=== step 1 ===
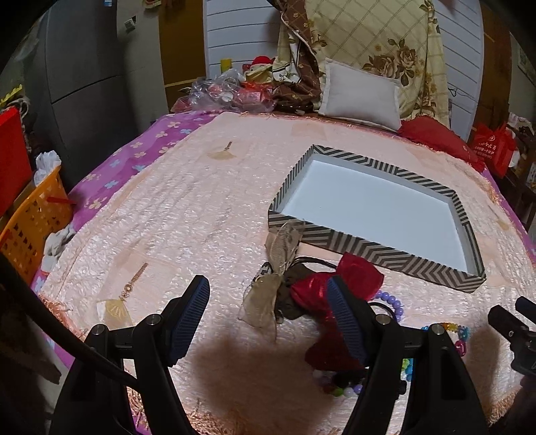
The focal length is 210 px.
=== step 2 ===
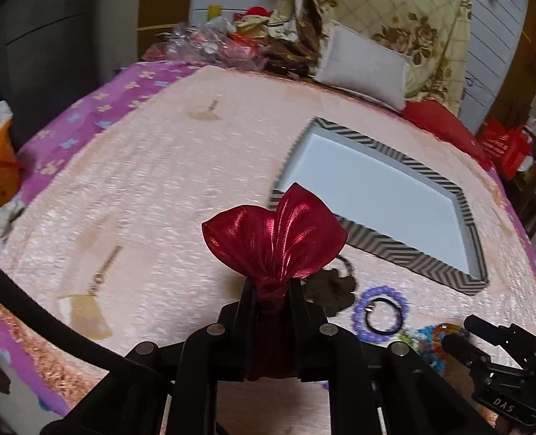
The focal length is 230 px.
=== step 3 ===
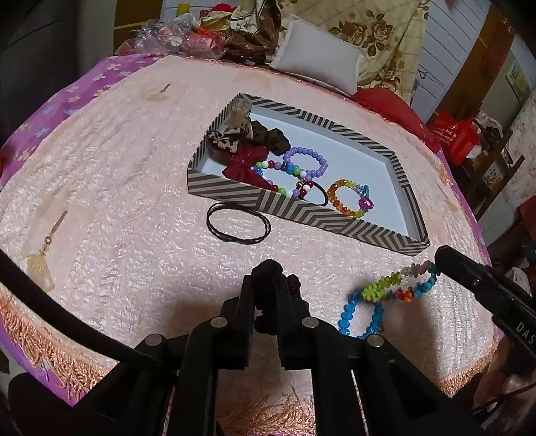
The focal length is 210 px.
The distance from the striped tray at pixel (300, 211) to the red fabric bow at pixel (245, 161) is 3.5 inches.
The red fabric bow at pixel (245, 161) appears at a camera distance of 9.7 inches.
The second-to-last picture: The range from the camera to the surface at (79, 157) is 10.5 inches.
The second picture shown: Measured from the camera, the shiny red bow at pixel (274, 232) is 4.5 inches away.
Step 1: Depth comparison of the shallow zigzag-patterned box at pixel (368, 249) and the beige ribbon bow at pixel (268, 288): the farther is the shallow zigzag-patterned box.
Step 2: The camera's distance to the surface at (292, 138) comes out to 15.2 inches.
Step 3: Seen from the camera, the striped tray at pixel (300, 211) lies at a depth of 8.7 inches.
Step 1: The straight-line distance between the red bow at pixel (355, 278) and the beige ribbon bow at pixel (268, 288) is 3.0 inches.
